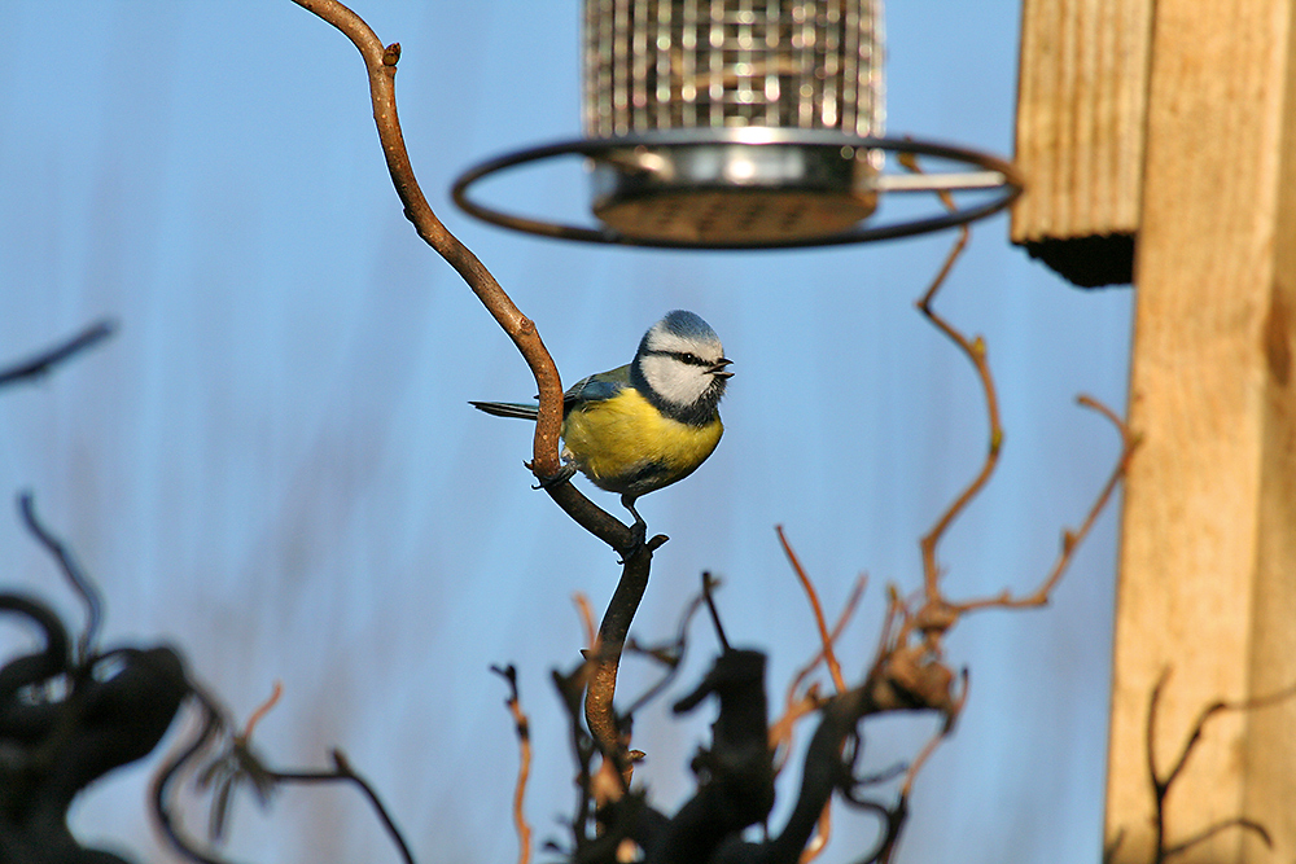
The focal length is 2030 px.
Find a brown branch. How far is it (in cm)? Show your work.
Pixel: (990, 409)
Edge pixels: (936, 601), (964, 226)
Size in pixels = sqrt((964 - 936)**2 + (601 - 226)**2) = 376 px
Actual size ~ 12.6 cm
Depth = focal length * actual size / size in pixels = 2030 * 12.6 / 376 = 68.0 cm
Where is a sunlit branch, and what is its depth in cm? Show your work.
Pixel: (817, 612)
Edge pixels: (780, 525), (844, 689)
Size in pixels = sqrt((844 - 780)**2 + (689 - 525)**2) = 176 px
Actual size ~ 5.2 cm
Depth = focal length * actual size / size in pixels = 2030 * 5.2 / 176 = 60.0 cm
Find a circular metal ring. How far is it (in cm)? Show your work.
Pixel: (762, 135)
Edge pixels: (451, 189), (1019, 181)
Size in pixels = sqrt((1019 - 451)**2 + (189 - 181)**2) = 568 px
Actual size ~ 17.0 cm
Depth = focal length * actual size / size in pixels = 2030 * 17.0 / 568 = 60.8 cm
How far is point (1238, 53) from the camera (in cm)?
66.0
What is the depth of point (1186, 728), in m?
0.627
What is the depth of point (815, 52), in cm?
70.3
